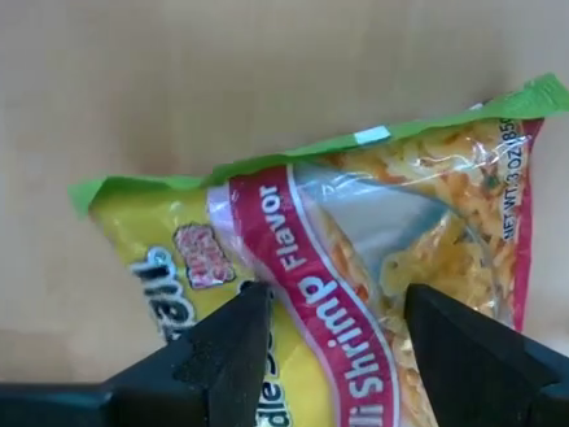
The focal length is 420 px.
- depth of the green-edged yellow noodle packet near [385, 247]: 10.0 cm
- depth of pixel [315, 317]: 10.4 cm
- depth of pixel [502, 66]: 10.4 cm
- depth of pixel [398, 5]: 9.8 cm
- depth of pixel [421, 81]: 10.6 cm
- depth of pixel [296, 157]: 10.0 cm
